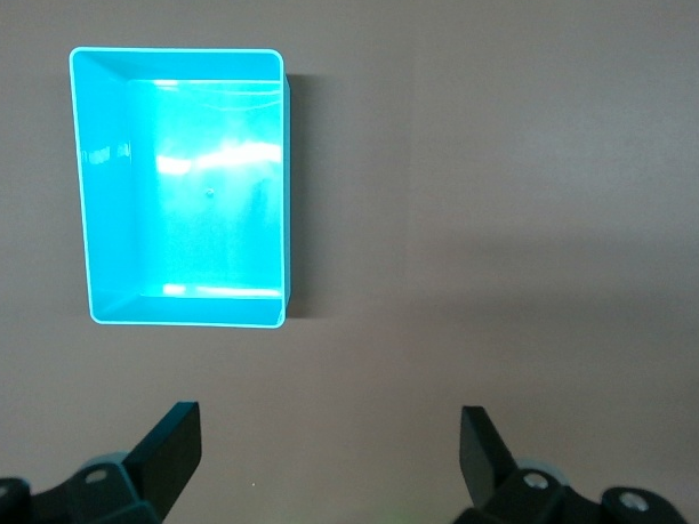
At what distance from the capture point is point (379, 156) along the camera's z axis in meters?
0.60

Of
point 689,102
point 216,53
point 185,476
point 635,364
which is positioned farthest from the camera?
point 635,364

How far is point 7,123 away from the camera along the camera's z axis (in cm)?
60.2

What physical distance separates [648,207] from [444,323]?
323 millimetres

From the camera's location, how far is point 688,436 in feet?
2.12

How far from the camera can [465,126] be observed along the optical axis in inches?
23.18

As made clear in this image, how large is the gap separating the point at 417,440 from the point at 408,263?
269mm

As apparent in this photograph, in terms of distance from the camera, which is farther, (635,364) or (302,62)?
(635,364)

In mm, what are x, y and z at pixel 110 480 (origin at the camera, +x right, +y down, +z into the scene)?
(-57, 52, 106)

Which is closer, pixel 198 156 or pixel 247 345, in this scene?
pixel 198 156

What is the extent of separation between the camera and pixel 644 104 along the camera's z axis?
57.8cm

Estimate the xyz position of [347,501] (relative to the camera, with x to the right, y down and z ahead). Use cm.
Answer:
(-0.3, 37.0, 67.7)

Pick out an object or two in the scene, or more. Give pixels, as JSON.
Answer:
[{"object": "bin", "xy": [289, 191]}]

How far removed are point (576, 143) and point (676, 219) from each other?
181 mm

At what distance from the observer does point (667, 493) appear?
2.171ft

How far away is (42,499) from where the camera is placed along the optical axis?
0.350ft

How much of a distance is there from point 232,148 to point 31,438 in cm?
53.5

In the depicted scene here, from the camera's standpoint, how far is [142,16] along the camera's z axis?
578mm
